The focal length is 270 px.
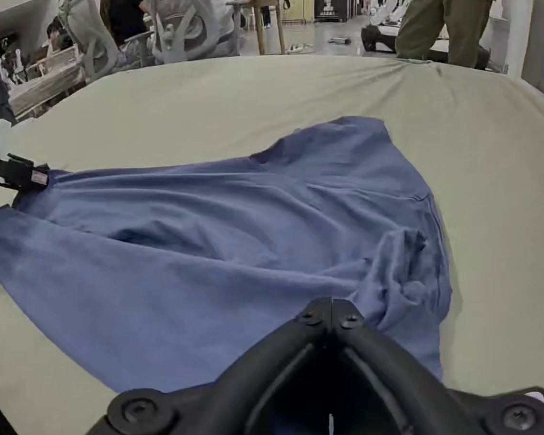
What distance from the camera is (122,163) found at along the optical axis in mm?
421

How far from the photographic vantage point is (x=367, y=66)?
0.70 m

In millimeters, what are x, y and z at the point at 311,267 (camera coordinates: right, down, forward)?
(32, 43, 230)

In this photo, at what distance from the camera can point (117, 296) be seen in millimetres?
230

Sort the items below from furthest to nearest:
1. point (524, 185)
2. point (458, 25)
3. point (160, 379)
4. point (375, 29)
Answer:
1. point (375, 29)
2. point (458, 25)
3. point (524, 185)
4. point (160, 379)

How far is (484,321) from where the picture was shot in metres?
0.16

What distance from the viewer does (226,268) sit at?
220mm

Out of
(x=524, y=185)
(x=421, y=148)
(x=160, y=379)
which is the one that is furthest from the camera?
(x=421, y=148)

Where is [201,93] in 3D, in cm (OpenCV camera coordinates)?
(-18.9, -30.3, 63.8)

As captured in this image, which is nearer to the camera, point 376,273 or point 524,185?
point 376,273

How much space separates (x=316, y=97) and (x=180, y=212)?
0.38 metres

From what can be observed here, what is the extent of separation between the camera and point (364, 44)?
296.4cm

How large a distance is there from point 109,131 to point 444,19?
4.290 ft

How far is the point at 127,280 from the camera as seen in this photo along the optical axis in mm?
241

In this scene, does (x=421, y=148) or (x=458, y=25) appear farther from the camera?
(x=458, y=25)

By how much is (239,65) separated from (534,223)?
91.6 centimetres

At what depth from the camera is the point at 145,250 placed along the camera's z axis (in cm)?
25.6

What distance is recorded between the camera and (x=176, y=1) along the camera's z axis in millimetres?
1101

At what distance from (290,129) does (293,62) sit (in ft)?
1.71

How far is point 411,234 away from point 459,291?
68mm

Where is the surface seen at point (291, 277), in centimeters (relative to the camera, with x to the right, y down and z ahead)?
(1.3, 4.4, 19.9)

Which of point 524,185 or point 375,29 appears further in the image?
point 375,29

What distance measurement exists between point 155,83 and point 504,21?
3.34 metres
